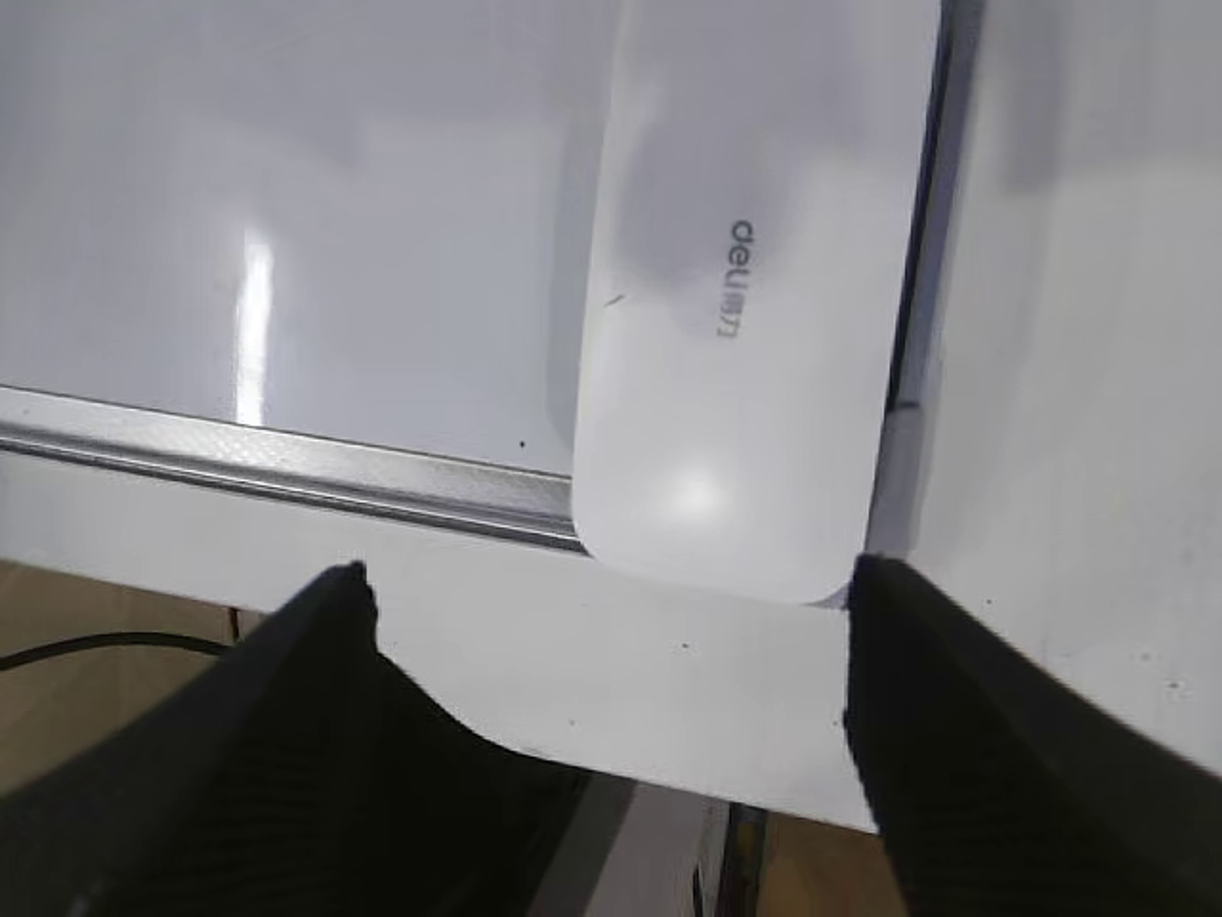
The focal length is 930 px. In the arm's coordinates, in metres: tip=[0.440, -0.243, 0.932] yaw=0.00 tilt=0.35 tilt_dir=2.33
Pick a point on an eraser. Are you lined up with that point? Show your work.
Eraser: at (755, 287)
Spot straight below the gripper: (687, 485)
Error right in the picture ≈ 0.013 m
Error up in the picture ≈ 0.040 m
Picture right, in the arm's axes = (cos(yaw), sin(yaw)) = (cos(0.00), sin(0.00)) = (1.000, 0.000)
Picture up, in the arm's axes = (-sin(yaw), cos(yaw)) = (0.000, 1.000)
Move = error right × picture right + error up × picture up = 0.013 × (1.000, 0.000) + 0.040 × (0.000, 1.000) = (0.013, 0.040) m
New position = tip + move = (0.440, -0.243) + (0.013, 0.040) = (0.453, -0.203) m
Distance to move = √(0.013² + 0.040²) = 0.042 m
Lined up (within 0.02 m)? 0.042 ≥ 0.02, so no
